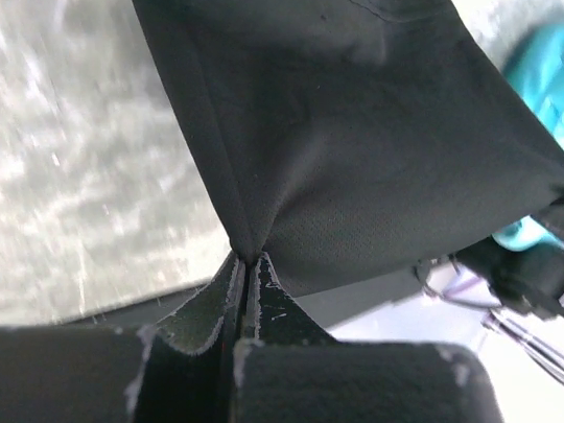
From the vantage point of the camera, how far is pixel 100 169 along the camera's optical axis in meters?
0.240

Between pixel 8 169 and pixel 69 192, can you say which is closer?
pixel 8 169

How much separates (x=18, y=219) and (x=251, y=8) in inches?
6.94

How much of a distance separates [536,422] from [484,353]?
0.480 ft

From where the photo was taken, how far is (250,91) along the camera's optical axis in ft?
0.700

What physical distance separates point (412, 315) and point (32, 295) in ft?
1.680

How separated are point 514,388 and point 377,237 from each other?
824mm

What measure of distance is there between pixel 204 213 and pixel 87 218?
82mm

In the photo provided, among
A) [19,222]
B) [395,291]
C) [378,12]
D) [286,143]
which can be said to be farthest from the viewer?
[395,291]

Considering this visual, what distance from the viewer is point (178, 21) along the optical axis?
200 millimetres

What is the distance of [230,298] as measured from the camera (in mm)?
97

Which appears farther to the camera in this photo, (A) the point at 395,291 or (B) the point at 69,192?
(A) the point at 395,291

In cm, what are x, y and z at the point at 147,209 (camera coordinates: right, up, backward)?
(-9.0, 0.1, -27.1)

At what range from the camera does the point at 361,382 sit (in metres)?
0.031

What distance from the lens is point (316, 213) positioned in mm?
169

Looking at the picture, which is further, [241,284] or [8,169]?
[8,169]

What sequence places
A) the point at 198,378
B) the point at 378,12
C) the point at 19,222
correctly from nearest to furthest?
the point at 198,378 < the point at 19,222 < the point at 378,12

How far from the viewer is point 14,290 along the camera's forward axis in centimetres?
24.3

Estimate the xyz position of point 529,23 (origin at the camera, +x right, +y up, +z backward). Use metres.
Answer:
(0.259, 0.198, -0.433)

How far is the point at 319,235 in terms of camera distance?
16.6 centimetres

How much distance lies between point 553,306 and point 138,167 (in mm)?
462

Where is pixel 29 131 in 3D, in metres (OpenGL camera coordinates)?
(-0.132, 0.042, -0.208)

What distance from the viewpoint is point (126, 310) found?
0.300m
